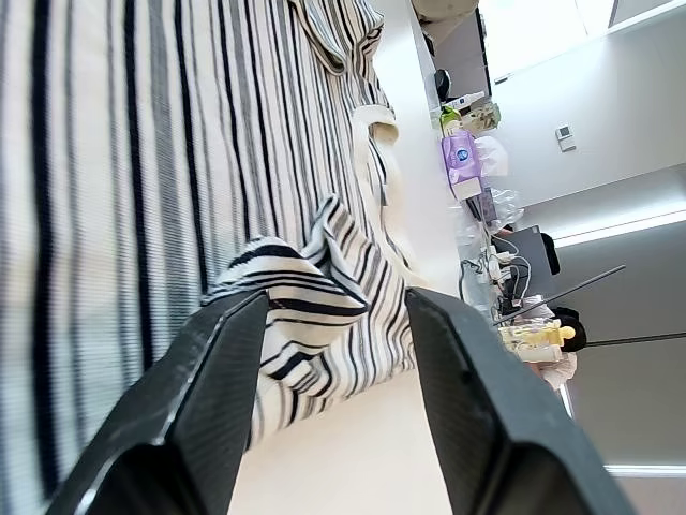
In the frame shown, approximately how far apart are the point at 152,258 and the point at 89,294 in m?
0.020

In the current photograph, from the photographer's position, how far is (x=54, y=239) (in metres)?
0.077

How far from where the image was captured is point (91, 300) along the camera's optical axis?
0.080m

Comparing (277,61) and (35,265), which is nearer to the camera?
(35,265)

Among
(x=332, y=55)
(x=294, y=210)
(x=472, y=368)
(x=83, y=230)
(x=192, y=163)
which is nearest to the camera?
(x=472, y=368)

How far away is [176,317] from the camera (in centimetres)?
9.7

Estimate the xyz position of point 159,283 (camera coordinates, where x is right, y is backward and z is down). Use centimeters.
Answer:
(-5.3, -9.6, 0.2)

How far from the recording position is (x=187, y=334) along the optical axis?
7.1 centimetres

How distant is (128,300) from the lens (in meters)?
0.087

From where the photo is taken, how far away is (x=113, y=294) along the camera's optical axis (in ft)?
0.277

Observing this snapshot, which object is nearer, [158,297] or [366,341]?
[158,297]

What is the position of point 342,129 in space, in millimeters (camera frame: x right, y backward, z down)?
(1, -240, -109)

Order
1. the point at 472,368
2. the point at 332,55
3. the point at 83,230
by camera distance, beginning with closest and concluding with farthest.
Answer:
the point at 472,368 → the point at 83,230 → the point at 332,55

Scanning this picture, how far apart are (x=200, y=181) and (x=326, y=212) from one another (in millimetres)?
73

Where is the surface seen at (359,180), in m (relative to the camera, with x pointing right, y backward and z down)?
(0.014, -0.246, -0.073)

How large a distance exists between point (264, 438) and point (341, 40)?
29.6 centimetres

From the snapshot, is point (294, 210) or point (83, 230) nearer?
point (83, 230)

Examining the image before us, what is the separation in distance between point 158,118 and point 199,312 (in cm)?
7.3

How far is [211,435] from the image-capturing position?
0.206 feet

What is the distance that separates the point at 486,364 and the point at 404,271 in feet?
0.664

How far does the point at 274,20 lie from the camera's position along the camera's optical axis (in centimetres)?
18.9

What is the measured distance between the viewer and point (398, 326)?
0.220 m

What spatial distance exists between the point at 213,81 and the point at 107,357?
0.114 m
